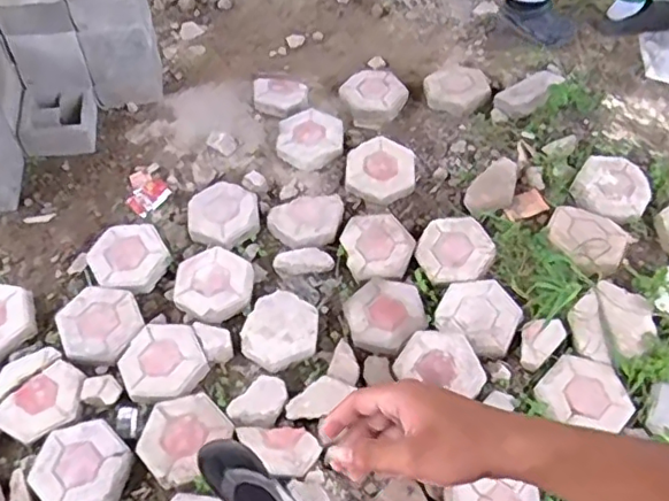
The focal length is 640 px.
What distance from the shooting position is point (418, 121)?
6.695 feet

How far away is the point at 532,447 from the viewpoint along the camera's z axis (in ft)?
1.384

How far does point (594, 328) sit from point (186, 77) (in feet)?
5.022

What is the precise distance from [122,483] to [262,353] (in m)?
0.434

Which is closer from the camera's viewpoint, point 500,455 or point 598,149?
point 500,455

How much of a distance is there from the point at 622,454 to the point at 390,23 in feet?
7.031

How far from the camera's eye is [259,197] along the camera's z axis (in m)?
1.880

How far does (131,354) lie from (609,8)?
1.839 metres

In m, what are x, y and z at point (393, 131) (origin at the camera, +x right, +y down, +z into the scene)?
(0.189, -0.379, 2.042)

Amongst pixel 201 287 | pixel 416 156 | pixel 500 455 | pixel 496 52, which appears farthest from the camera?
pixel 496 52

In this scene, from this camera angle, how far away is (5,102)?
1869 mm

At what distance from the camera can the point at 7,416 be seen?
59.79 inches

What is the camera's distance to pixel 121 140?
203.4 centimetres

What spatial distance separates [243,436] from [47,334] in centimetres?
59.9

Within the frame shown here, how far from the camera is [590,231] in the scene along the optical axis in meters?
1.720

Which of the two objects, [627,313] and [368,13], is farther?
[368,13]

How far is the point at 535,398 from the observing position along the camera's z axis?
1530 millimetres

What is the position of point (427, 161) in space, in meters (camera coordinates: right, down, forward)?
(0.281, -0.271, 1.950)

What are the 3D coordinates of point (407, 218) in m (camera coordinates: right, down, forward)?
(0.212, -0.092, 1.858)

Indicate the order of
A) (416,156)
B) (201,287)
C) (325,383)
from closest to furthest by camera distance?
(325,383) < (201,287) < (416,156)

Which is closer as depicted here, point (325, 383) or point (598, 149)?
point (325, 383)

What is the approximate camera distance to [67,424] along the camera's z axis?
1.509 metres

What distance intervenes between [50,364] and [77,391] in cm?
9.7
